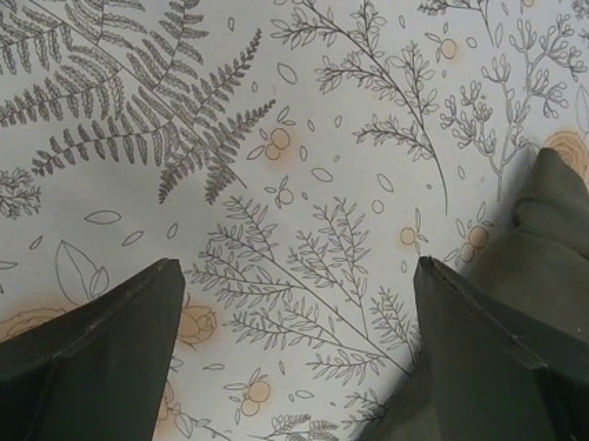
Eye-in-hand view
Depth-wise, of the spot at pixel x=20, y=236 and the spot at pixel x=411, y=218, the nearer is the spot at pixel x=20, y=236.
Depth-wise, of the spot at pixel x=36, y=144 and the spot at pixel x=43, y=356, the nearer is the spot at pixel x=43, y=356.
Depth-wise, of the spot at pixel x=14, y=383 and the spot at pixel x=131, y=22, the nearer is the spot at pixel x=14, y=383.
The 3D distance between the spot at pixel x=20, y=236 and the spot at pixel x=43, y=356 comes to 4.9 in.
